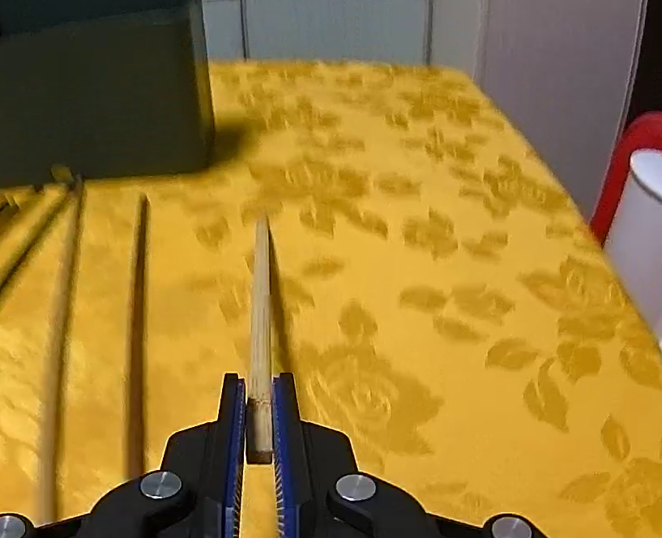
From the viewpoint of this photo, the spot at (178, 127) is 12 in away.
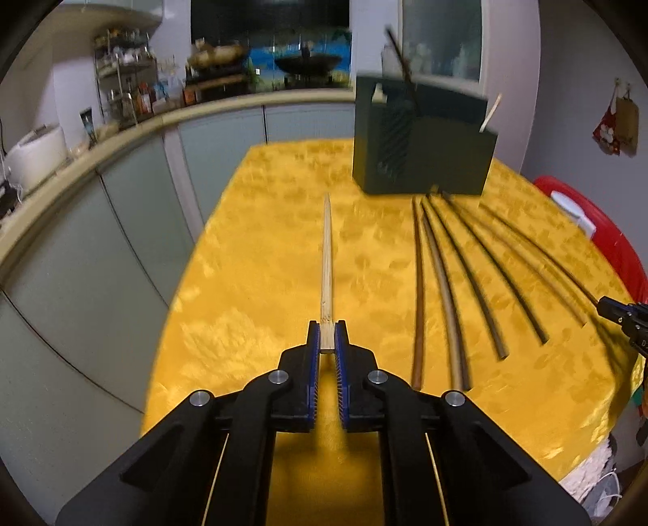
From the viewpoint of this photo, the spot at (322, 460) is 4 in away.
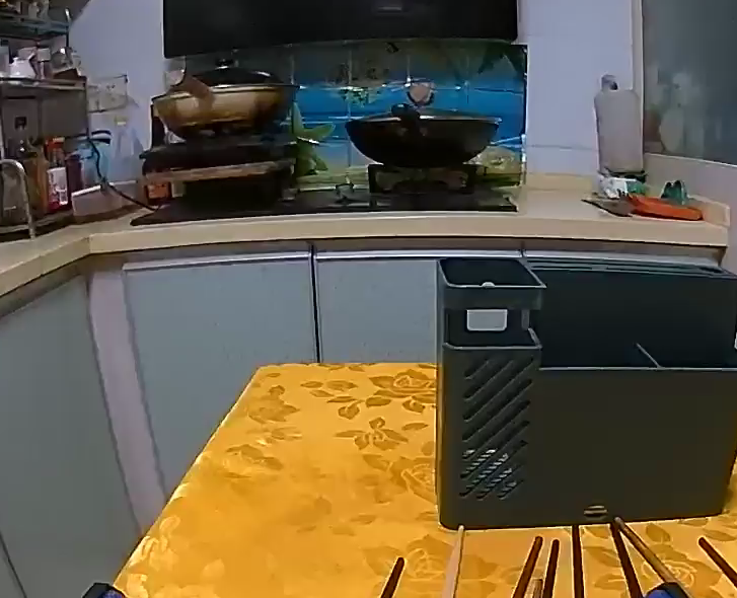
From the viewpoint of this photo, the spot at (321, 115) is 62 in away.
